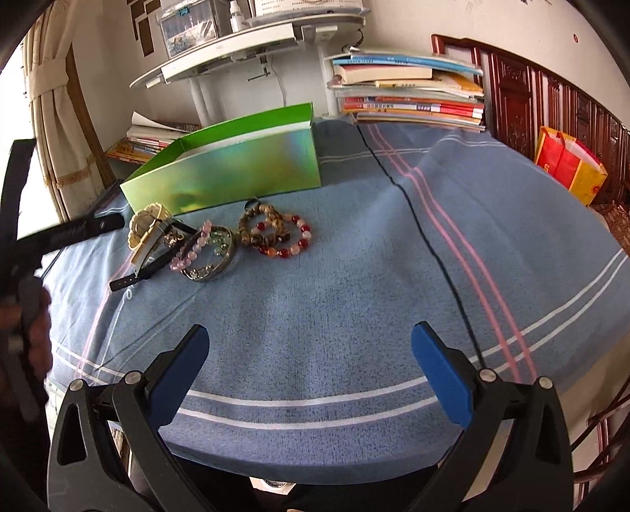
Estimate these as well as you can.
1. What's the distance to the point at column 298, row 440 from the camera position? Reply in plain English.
The point at column 298, row 440 is at a depth of 9.8 cm.
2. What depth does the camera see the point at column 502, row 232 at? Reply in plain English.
The range from the camera to the point at column 502, row 232 is 17.3 cm.
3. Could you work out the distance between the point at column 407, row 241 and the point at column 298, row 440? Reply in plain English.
In the real scene, the point at column 407, row 241 and the point at column 298, row 440 are separated by 16.1 cm, point to point.
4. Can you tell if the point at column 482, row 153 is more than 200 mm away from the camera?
Yes.
